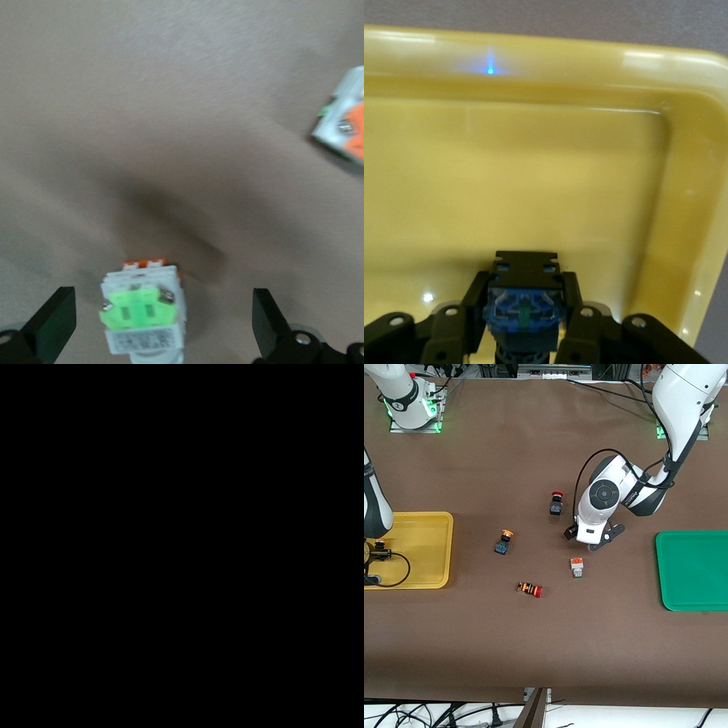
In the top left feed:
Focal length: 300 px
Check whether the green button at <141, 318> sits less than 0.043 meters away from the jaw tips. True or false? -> true
